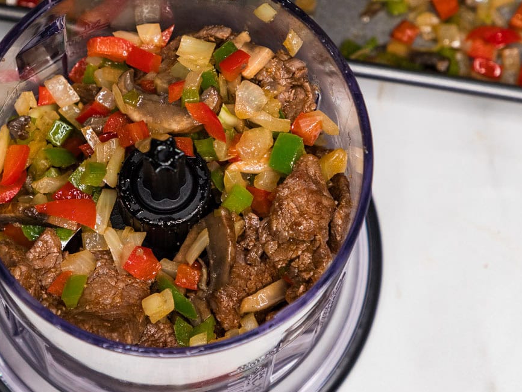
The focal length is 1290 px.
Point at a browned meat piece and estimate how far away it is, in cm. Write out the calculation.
Position in the image: (111, 303)
Endpoints: (99, 251), (122, 342)
Size in the image = sqrt((122 - 99)^2 + (342 - 251)^2) = 94 px
True size ≈ 3.2 cm
Distance = focal length * true size / size in the image = 1290 * 3.2 / 94 = 43.9 cm
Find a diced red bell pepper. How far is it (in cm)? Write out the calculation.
Position in the image: (72, 210)
Endpoints: (35, 205), (96, 213)
Size in the image = sqrt((96 - 35)^2 + (213 - 205)^2) = 62 px
True size ≈ 2.1 cm
Distance = focal length * true size / size in the image = 1290 * 2.1 / 62 = 43.7 cm
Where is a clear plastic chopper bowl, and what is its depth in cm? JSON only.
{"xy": [119, 371], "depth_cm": 45.3}
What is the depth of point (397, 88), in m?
0.527
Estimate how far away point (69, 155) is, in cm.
46.2
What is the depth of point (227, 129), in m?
0.455
